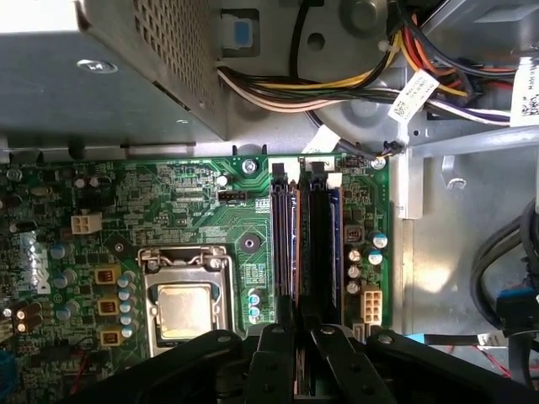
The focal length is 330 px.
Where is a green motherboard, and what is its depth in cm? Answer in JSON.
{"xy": [130, 258], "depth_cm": 19.1}
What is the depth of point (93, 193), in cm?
18.7
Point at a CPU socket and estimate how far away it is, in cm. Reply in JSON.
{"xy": [188, 279], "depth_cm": 18.8}
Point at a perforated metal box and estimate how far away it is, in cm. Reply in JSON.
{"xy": [99, 71], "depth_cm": 6.1}
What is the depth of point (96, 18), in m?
0.046
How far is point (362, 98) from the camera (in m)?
0.181
